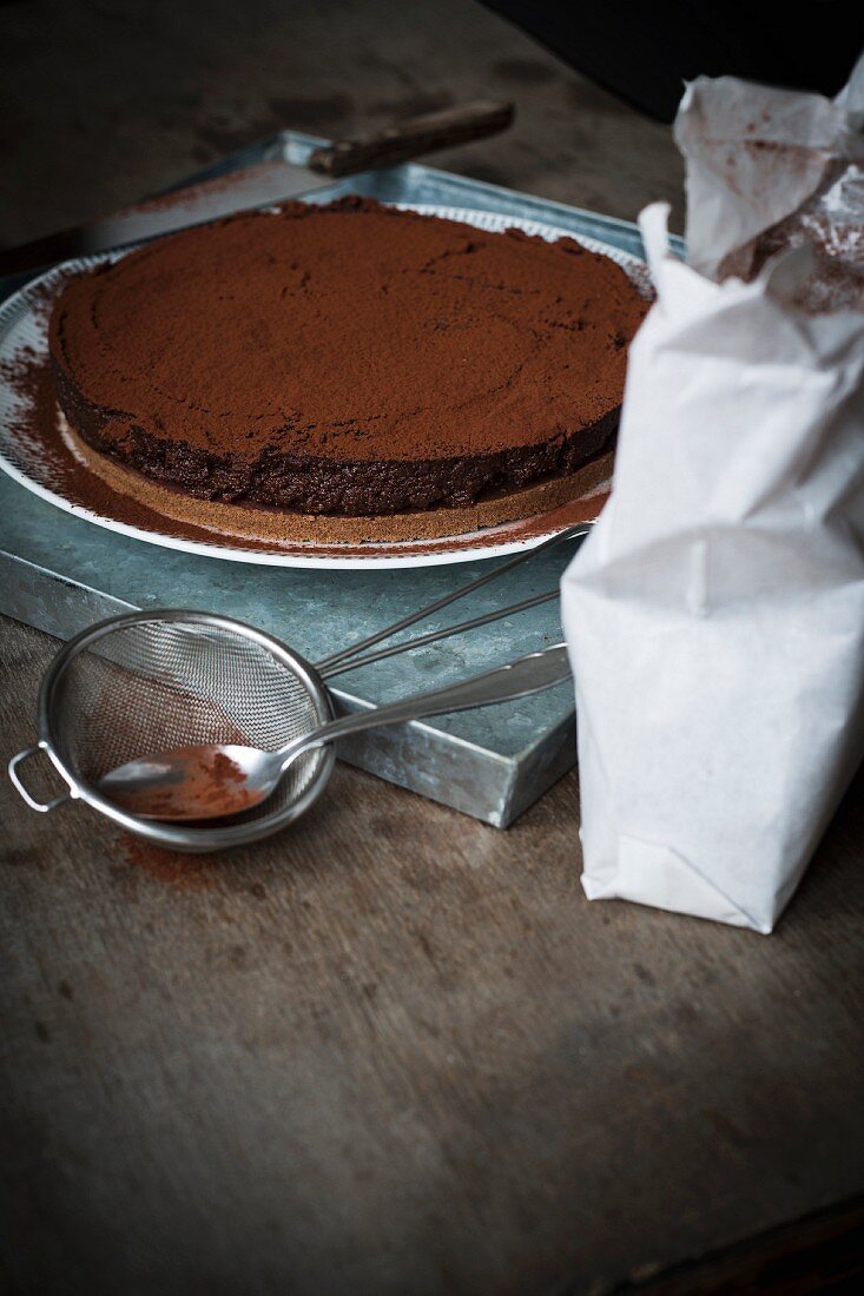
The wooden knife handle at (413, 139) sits 37 inches from the camera.
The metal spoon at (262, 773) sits 23 inches from the camera.
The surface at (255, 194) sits 35 inches from the camera.
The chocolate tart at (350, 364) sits 27 inches from the camera.
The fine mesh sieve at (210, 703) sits 25 inches from the camera.
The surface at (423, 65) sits 50 inches from the camera.
